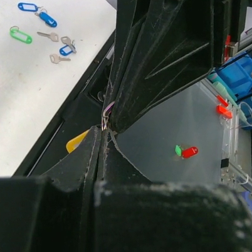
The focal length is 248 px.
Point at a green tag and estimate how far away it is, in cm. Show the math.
Position in the image: (21, 34)
Opposite edges: (10, 28), (30, 43)
Size in pixels = √((30 - 10)² + (43 - 28)²) = 25 px
Physical size ≈ 5.2 cm
Distance from the camera = focal length × physical size / size in pixels = 248 × 5.2 / 25 = 51.6 cm
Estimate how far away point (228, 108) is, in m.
0.96
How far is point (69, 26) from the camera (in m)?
0.64
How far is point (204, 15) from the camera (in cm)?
14.2
